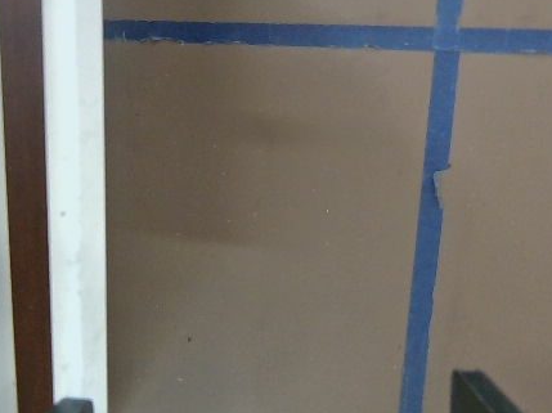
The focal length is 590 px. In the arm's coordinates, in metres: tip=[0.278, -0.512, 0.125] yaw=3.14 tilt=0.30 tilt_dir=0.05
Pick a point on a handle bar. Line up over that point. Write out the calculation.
Handle bar: at (70, 117)
Going straight down, the gripper lands at: (324, 268)
Offset right in the image: about -0.043 m
Offset up in the image: about 0.074 m
Image right, in the arm's axes = (cos(yaw), sin(yaw)) = (cos(3.14), sin(3.14)) = (-1.000, 0.002)
Image up, in the arm's axes = (-sin(yaw), cos(yaw)) = (-0.002, -1.000)
Move = offset right * image right + offset up * image up = -0.043 * (-1.000, 0.002) + 0.074 * (-0.002, -1.000) = (0.043, -0.074) m
Goal = tip + move = (0.278, -0.512) + (0.043, -0.074) = (0.321, -0.586) m
Distance to move = sqrt(0.043^2 + (-0.074)^2) = 0.086 m
Lined up before the move (within 0.02 m)? 0.086 >= 0.02, so no
